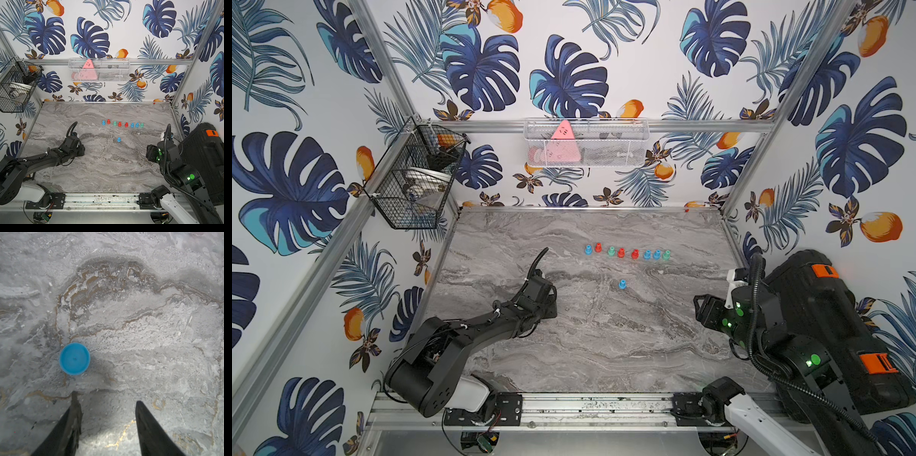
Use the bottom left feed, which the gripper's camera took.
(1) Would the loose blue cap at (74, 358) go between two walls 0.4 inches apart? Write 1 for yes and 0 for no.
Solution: 0
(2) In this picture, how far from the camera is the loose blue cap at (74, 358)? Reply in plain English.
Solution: Looks like 4.4 inches.
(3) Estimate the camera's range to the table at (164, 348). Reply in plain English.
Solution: I'd say 5.6 inches.
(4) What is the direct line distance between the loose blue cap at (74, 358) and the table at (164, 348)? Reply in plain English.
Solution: Somewhere around 3.9 inches.
